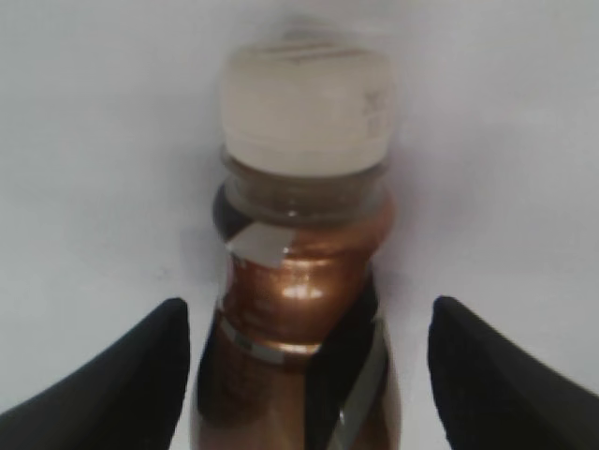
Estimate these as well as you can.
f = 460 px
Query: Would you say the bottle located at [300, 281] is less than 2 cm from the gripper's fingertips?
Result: no
